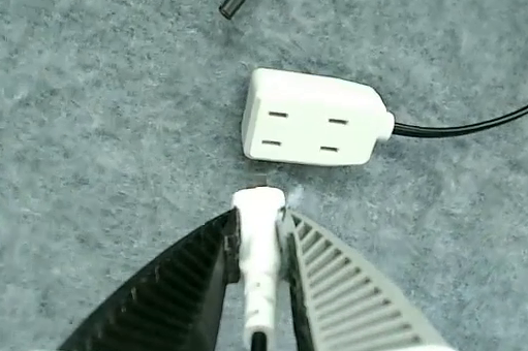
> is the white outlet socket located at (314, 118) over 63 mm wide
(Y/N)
N.
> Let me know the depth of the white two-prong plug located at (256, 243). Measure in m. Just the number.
0.129
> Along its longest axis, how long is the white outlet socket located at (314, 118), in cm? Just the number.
5.7
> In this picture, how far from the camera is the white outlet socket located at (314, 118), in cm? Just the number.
16.6
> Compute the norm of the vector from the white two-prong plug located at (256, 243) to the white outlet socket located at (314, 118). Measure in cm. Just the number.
5.7
